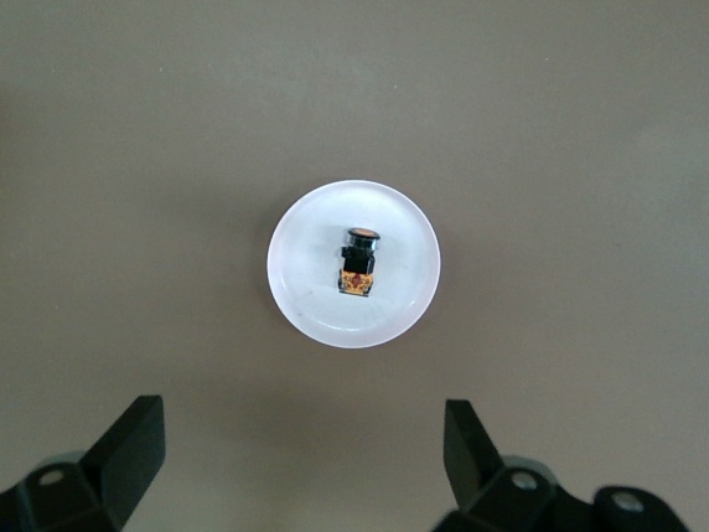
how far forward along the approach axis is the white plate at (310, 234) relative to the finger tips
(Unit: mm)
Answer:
359 mm
